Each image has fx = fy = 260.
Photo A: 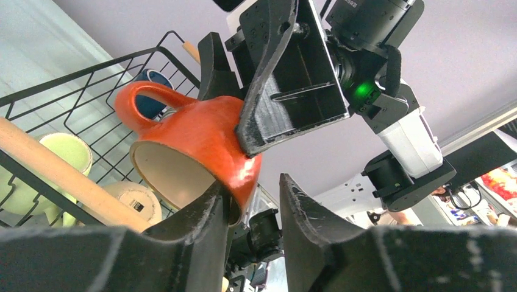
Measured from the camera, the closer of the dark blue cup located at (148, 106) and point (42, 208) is point (42, 208).
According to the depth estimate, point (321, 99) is 0.166 m from the camera.
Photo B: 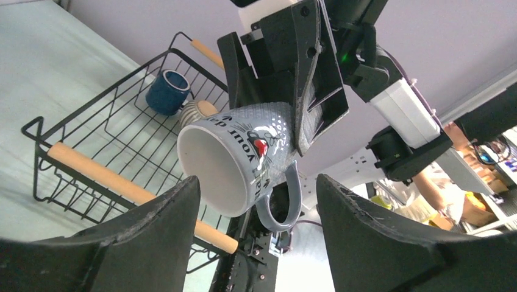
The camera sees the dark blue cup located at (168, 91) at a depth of 0.626 m.
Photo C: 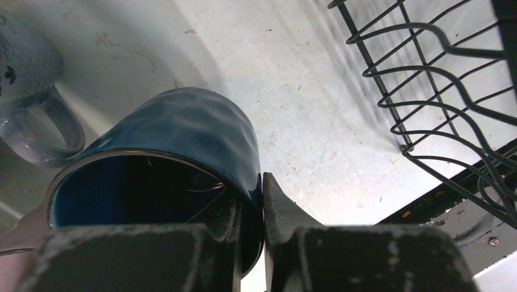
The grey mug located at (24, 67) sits 0.122 m from the camera.
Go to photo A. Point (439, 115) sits 0.699 m from the camera.
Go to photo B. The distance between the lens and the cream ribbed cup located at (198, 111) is 0.647 m.
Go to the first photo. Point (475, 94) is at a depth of 0.663 m.
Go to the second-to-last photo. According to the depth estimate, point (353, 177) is 0.531 m from the camera.
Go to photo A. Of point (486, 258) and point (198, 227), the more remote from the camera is point (198, 227).
